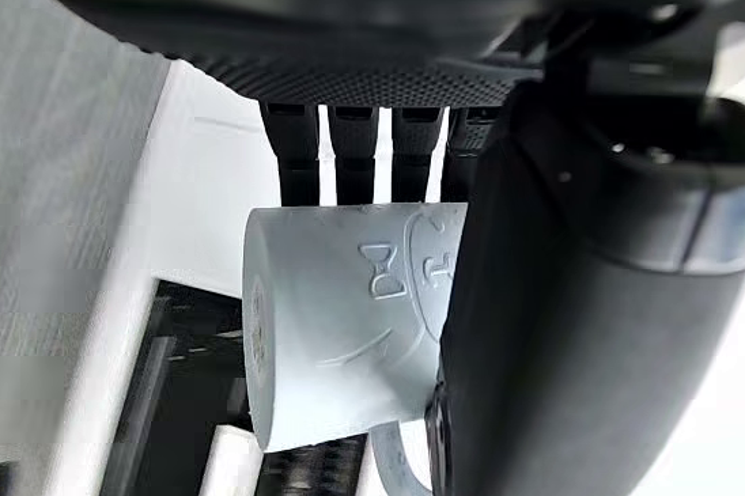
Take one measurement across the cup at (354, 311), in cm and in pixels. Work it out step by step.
True size: about 6.5 cm
Opposite edges: (354, 207), (354, 435)
Size in pixels = 435 - 207 = 228 px
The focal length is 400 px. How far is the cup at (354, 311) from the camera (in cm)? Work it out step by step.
Distance from the camera = focal length * true size / size in pixels = 400 * 6.5 / 228 = 11.4 cm
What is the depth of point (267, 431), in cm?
10.9
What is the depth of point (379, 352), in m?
0.104
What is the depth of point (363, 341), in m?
0.104
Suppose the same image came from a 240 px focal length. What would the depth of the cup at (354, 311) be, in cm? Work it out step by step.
Distance from the camera = focal length * true size / size in pixels = 240 * 6.5 / 228 = 6.8 cm
